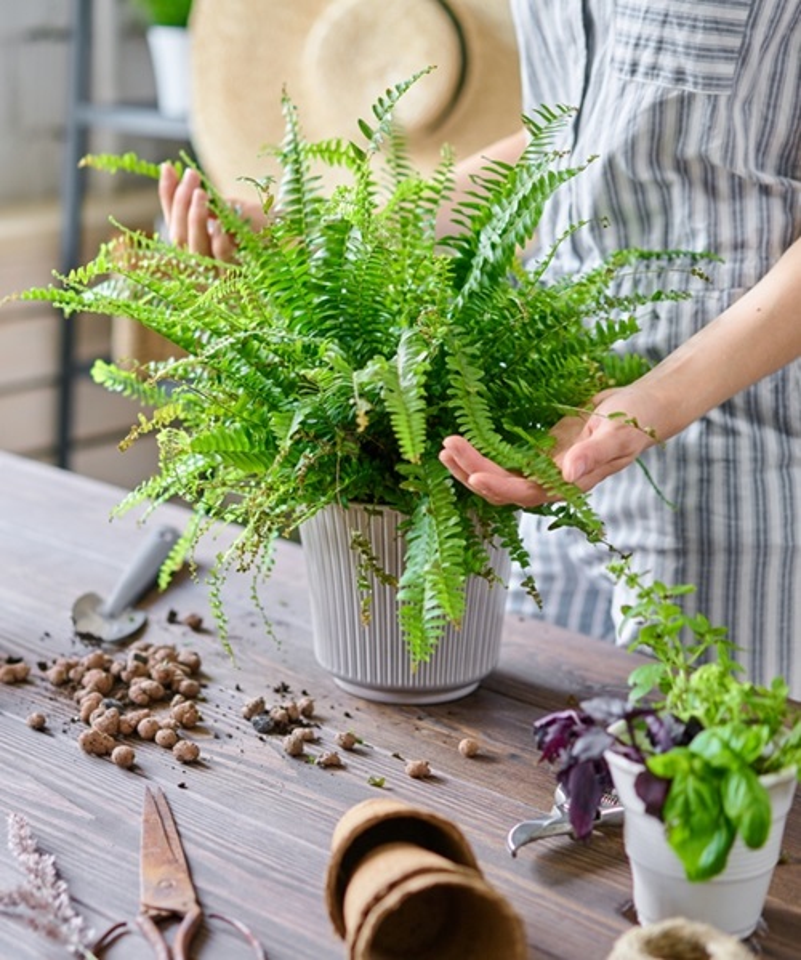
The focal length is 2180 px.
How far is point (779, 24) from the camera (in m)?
1.912
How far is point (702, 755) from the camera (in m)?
1.352
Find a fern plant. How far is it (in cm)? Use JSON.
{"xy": [366, 353], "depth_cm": 165.8}
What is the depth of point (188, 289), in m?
1.678
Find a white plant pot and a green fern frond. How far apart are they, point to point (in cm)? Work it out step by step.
White plant pot: pixel (382, 637), depth ≈ 172.2 cm
Green fern frond: pixel (431, 561), depth ≈ 156.6 cm
Difference in the image plane ≈ 7.5 cm
Depth difference = 172.2 − 156.6 = 15.6 cm
Distance = √(difference in the image plane² + depth difference²) = √(7.5² + 15.6²) = 17.3 cm
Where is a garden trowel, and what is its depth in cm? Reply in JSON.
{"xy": [124, 593], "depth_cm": 193.1}
